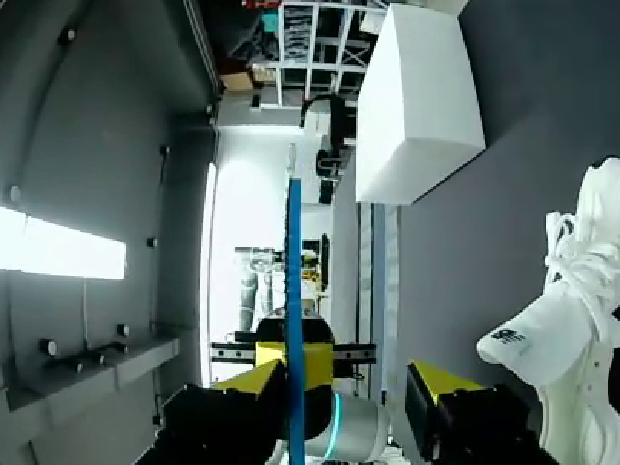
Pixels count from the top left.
Input: So how far is point (x=117, y=253) from point (x=501, y=149) in meters? Round it.
Output: Approximately 2.6 meters
Input: Estimate how far from the lens point (x=501, y=149) is. (in meters) Round it.
Output: Approximately 0.4 meters
Input: What's the depth of point (x=319, y=155) in this frame in meters? Round it.
Output: Approximately 3.7 meters
Input: Which is farther out, point (x=261, y=40) or point (x=568, y=318)?
Output: Point (x=261, y=40)
Input: How far from point (x=583, y=361) is point (x=319, y=155) in meters? Round it.
Output: Approximately 3.7 meters
Input: Work out how far point (x=108, y=108) is from the camera's viewpoint. (in meters) Round it.
Output: Approximately 3.1 meters
